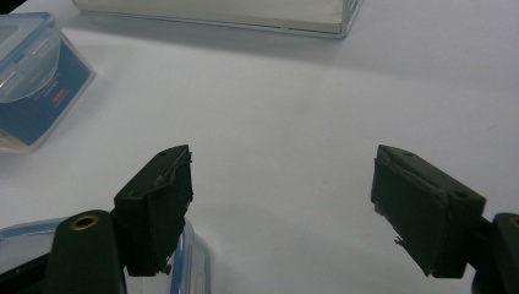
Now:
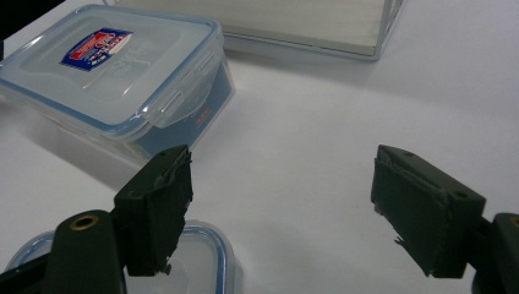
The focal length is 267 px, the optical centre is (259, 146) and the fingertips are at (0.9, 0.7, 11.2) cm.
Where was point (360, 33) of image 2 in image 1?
[325, 11]
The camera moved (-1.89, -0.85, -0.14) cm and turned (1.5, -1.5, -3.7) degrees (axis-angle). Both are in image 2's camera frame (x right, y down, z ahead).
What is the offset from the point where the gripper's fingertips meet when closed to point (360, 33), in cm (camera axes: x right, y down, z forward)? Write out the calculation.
Same point in image 1: (325, 11)
Lens distortion: small
Without the rotation = (325, 11) rotated by (-1.5, 1.5, 3.7) degrees = (340, 23)
Shift in x = 340 - 360 = -20 px
Pixels from centre = 340 - 259 = 81 px
Depth = (focal length × move right - pixels from centre × move ahead) / shift = (267 × (-1.89) - 81 × (-0.14)) / (-20) = (-504.63 - (-11.34)) / (-20) = -493.29 / (-20) = 24.7 cm
Right of the camera ≈ 9.5 cm
Down from the camera ≈ -10.5 cm
From the fingertips = (right, down, depth) - fingertips = (9.5, -10.5, 24.7) - (0.9, 0.7, 11.2) = (8.6, -11.2, 13.5) cm
If I closed now, would that point be between the fingertips? no
